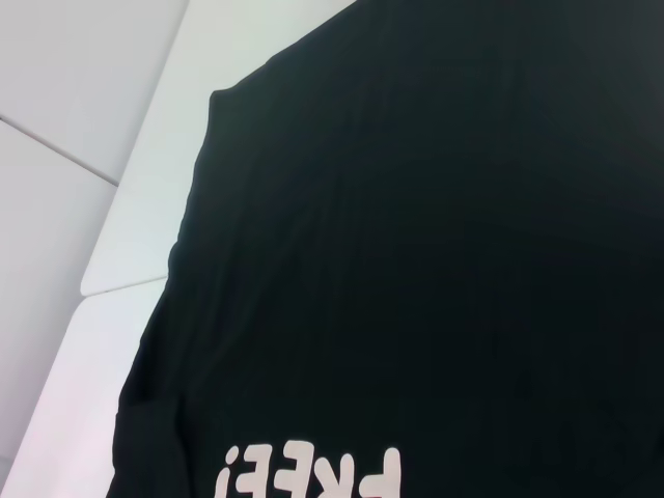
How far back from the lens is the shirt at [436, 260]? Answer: roughly 41.6 cm
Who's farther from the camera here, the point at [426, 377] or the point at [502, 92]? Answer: the point at [502, 92]
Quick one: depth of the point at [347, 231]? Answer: roughly 49.3 cm
